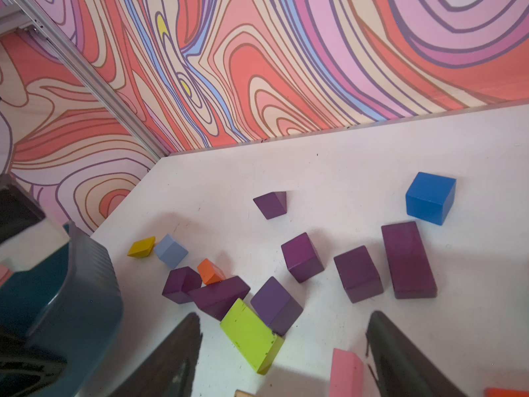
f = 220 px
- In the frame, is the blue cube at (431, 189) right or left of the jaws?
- Right.
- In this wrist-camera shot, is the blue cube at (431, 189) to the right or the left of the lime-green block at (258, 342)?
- Right.
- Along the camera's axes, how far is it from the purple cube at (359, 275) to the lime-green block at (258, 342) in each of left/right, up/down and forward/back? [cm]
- 8.4 centimeters to the left / 6.1 centimeters down / 1.6 centimeters forward.
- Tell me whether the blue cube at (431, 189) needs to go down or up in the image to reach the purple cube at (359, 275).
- Down.
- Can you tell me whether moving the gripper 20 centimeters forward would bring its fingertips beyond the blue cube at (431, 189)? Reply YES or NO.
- YES.
